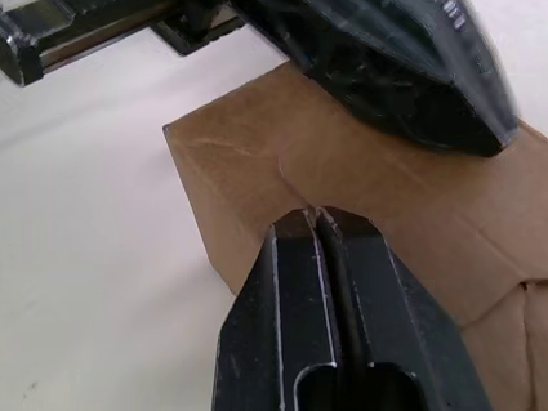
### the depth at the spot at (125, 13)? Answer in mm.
Looking through the camera, the spot at (125, 13) is about 111 millimeters away.

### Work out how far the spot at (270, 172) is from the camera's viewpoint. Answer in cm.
The distance between the lens and the spot at (270, 172) is 11.9 centimeters.

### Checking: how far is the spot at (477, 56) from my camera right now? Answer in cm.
The camera is separated from the spot at (477, 56) by 10.5 centimeters.

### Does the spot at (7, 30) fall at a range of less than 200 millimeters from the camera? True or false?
true

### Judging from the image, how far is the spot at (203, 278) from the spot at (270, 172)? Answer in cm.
Measured in 3D, the distance from the spot at (203, 278) to the spot at (270, 172) is 6.4 centimeters.

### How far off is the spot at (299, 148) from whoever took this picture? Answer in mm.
The distance between the lens and the spot at (299, 148) is 121 millimeters.

